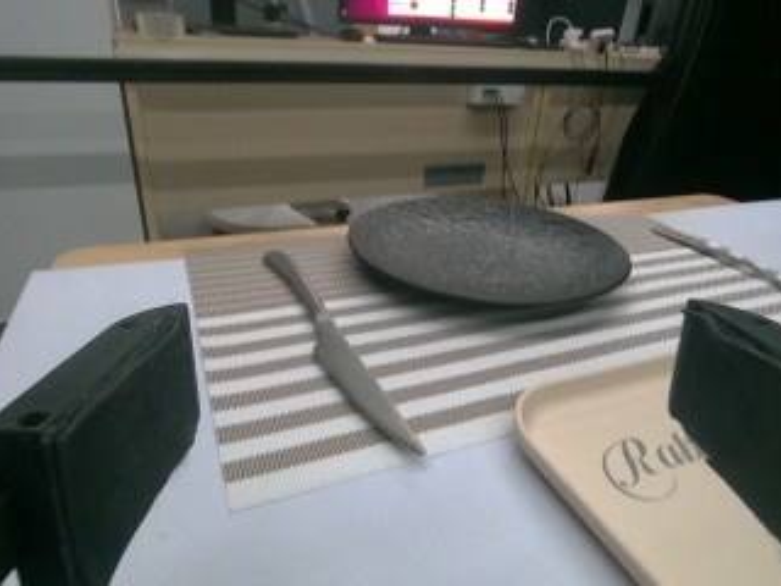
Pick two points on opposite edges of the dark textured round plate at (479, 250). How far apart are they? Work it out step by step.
Real size ≈ 19.9 cm
Edges: (349, 232), (630, 269)
Apparent size = √((630 - 349)² + (269 - 232)²) = 283 px
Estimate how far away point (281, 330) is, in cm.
30.9
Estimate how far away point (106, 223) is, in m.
1.281
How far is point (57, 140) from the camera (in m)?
1.171
